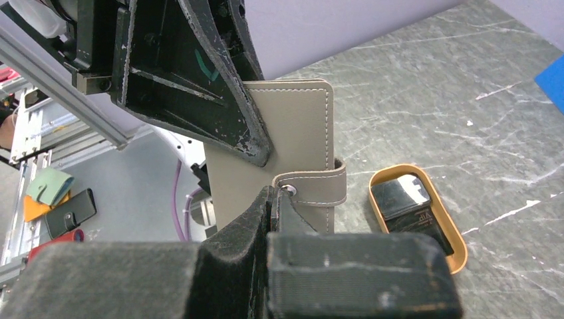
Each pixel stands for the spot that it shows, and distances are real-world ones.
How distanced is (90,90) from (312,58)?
0.671 meters

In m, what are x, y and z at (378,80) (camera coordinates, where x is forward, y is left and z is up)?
(0.672, -0.214, 0.182)

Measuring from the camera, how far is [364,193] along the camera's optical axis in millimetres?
542

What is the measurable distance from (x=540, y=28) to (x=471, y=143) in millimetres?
356

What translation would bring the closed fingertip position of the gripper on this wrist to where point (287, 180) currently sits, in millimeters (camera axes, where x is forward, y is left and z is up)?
(1, -6, 7)

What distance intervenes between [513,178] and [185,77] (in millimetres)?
578

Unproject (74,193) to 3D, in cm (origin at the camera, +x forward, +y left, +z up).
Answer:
(67.9, 50.6, -8.3)

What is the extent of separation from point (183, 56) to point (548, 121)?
26.64 inches

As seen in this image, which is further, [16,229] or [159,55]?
[16,229]

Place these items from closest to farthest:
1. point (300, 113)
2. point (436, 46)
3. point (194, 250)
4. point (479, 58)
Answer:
point (194, 250), point (300, 113), point (479, 58), point (436, 46)

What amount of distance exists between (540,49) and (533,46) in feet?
0.049

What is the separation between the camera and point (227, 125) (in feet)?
0.488

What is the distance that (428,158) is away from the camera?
1.808 ft

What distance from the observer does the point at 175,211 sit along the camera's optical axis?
1.963 ft

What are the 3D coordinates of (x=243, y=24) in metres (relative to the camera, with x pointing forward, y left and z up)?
(0.158, 0.024, 0.074)

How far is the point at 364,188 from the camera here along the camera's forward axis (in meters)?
0.547

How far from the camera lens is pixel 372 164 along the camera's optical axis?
56.8 centimetres

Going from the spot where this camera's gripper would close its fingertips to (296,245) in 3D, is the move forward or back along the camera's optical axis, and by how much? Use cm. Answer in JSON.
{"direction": "back", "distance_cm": 11.6}

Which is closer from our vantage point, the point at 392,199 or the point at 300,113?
the point at 300,113

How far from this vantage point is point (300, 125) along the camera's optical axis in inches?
5.55

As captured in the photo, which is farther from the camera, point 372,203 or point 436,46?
point 436,46

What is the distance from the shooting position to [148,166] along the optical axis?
0.675m

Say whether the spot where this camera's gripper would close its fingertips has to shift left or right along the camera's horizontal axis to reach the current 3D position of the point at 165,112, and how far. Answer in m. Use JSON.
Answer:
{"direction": "left", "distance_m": 0.061}

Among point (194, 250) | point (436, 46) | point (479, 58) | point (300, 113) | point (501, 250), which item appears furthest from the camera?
point (436, 46)

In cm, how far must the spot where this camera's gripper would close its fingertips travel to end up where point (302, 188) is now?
1.4

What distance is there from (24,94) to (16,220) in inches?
18.67

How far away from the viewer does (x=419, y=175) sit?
1.666 ft
